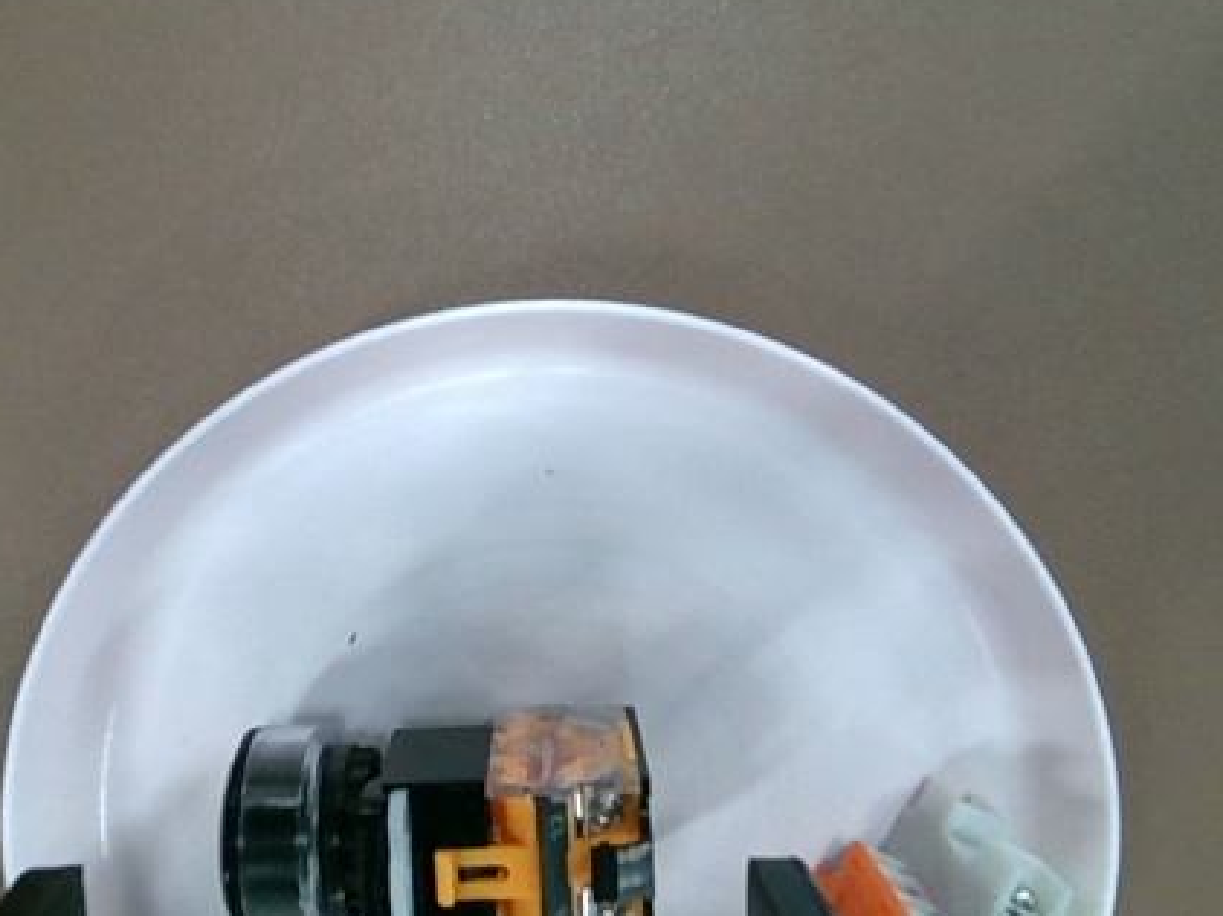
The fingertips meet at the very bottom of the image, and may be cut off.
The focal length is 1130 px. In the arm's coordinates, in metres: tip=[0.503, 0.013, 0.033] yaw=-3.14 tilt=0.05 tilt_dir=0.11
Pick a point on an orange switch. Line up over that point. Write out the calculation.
Orange switch: pixel (453, 833)
Spot straight below the gripper: (418, 875)
Offset right in the picture ≈ 0.006 m
Offset up in the picture ≈ 0.006 m
Picture right, in the arm's axes = (cos(yaw), sin(yaw)) = (cos(-3.14), sin(-3.14)) = (-1.000, -0.002)
Picture up, in the arm's axes = (-sin(yaw), cos(yaw)) = (0.002, -1.000)
Move = offset right × picture right + offset up × picture up = 0.006 × (-1.000, -0.002) + 0.006 × (0.002, -1.000) = (-0.006, -0.006) m
Target = tip + move = (0.503, 0.013) + (-0.006, -0.006) = (0.497, 0.007) m
Distance to move = √((-0.006)² + (-0.006)²) = 0.008 m
Lined up already (within 0.02 m)? 0.008 < 0.02, so yes
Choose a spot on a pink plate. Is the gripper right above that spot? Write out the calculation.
Pink plate: pixel (572, 473)
Spot straight below the gripper: (418, 875)
Offset right in the picture ≈ 0.024 m
Offset up in the picture ≈ 0.056 m
Picture right, in the arm's axes = (cos(yaw), sin(yaw)) = (cos(-3.14), sin(-3.14)) = (-1.000, -0.002)
Picture up, in the arm's axes = (-sin(yaw), cos(yaw)) = (0.002, -1.000)
Move = offset right × picture right + offset up × picture up = 0.024 × (-1.000, -0.002) + 0.056 × (0.002, -1.000) = (-0.024, -0.056) m
Target = tip + move = (0.503, 0.013) + (-0.024, -0.056) = (0.479, -0.043) m
Distance to move = √((-0.024)² + (-0.056)²) = 0.061 m
Lined up (within 0.02 m)? 0.061 ≥ 0.02, so no
